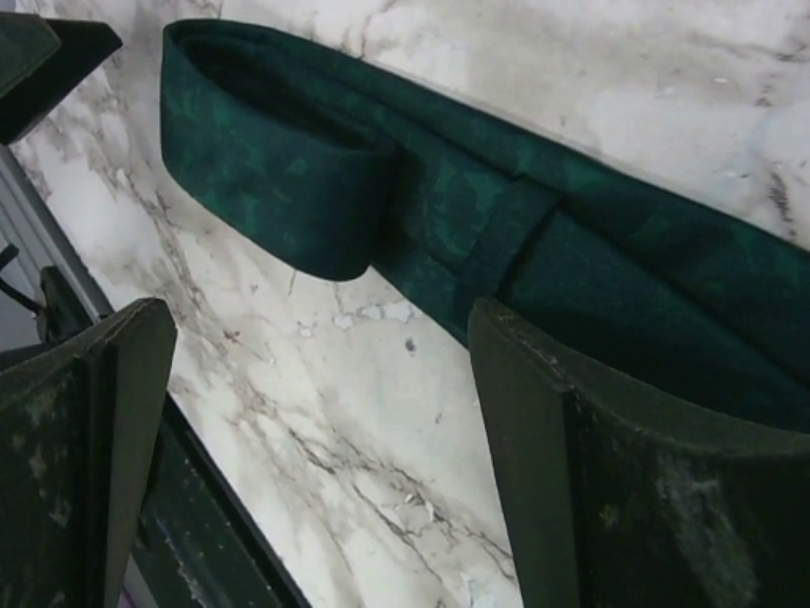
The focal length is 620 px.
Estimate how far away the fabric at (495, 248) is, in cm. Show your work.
Actual size: about 6.3 cm
Opposite edges: (457, 339), (542, 138)
Apparent size = sqrt((542 - 457)^2 + (339 - 138)^2) = 218 px
Depth = focal length * actual size / apparent size = 620 * 6.3 / 218 = 17.9 cm
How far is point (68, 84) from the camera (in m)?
0.289
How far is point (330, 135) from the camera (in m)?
0.200
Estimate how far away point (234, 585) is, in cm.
32.4
